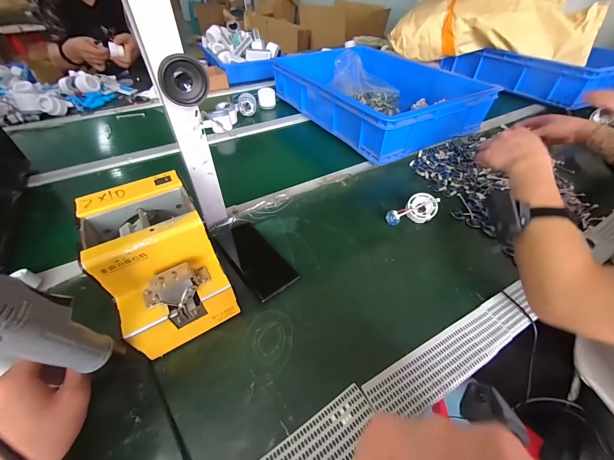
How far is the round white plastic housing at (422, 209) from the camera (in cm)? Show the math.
Edges: (405, 207), (438, 207)
Actual size ≈ 6.6 cm
Apparent size = 438 − 405 = 33 px
Focal length ≈ 260 px
Distance from the camera = focal length × actual size / apparent size = 260 × 6.6 / 33 = 52.0 cm
